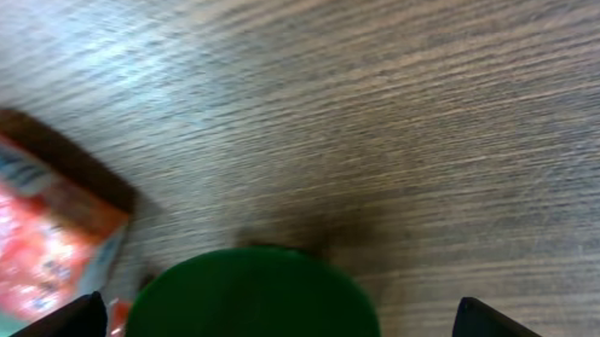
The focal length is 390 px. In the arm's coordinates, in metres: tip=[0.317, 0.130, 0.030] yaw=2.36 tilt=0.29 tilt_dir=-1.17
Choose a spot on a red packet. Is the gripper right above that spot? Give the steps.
Red packet: pixel (12, 231)
Going straight down, the gripper lands at: (278, 315)
Error right in the picture ≈ -0.093 m
Error up in the picture ≈ 0.005 m
Picture right, in the arm's axes = (cos(yaw), sin(yaw)) = (cos(2.36), sin(2.36)) = (-0.710, 0.704)
Picture up, in the arm's axes = (-sin(yaw), cos(yaw)) = (-0.704, -0.710)
Move = error right × picture right + error up × picture up = -0.093 × (-0.710, 0.704) + 0.005 × (-0.704, -0.710) = (0.063, -0.069) m
New position = tip + move = (0.317, 0.130) + (0.063, -0.069) = (0.380, 0.061) m
Distance to move = √(0.063² + (-0.069)²) = 0.093 m
Lined up (within 0.02 m)? 0.093 ≥ 0.02, so no
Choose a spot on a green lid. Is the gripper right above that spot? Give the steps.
Green lid: pixel (252, 321)
Going straight down, the gripper lands at: (278, 315)
Error right in the picture ≈ -0.007 m
Error up in the picture ≈ -0.003 m
Picture right, in the arm's axes = (cos(yaw), sin(yaw)) = (cos(2.36), sin(2.36)) = (-0.710, 0.704)
Picture up, in the arm's axes = (-sin(yaw), cos(yaw)) = (-0.704, -0.710)
Move = error right × picture right + error up × picture up = -0.007 × (-0.710, 0.704) + (-0.003) × (-0.704, -0.710) = (0.007, -0.003) m
New position = tip + move = (0.317, 0.130) + (0.007, -0.003) = (0.324, 0.127) m
Distance to move = √(0.007² + (-0.003)²) = 0.008 m
Lined up (within 0.02 m)? 0.008 < 0.02, so yes
